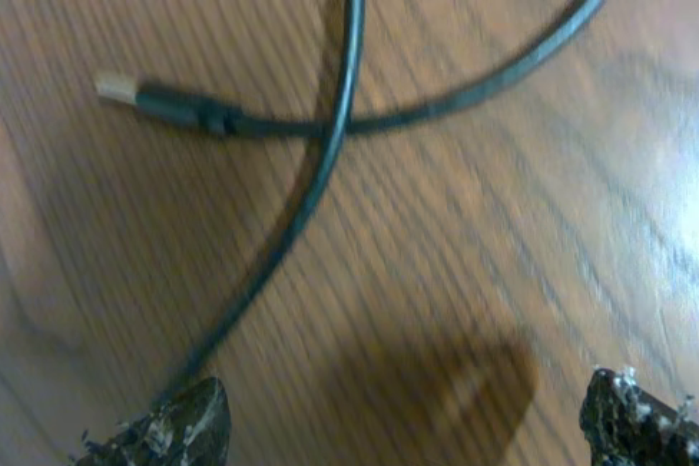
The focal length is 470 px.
Operator: Sideways adjustment for the white-tipped plug at pixel (119, 88)? Use inches.
Robot: 3.2 inches to the left
Operator: Give the along-axis distance from the fingertip plane to the white-tipped plug at pixel (119, 88). Use inches.
Robot: around 2.7 inches
Operator: Looking at the wrist camera feed, what's the up/down separation between the white-tipped plug at pixel (119, 88) and the gripper's pointing line? Use inches.
Robot: 2.4 inches up
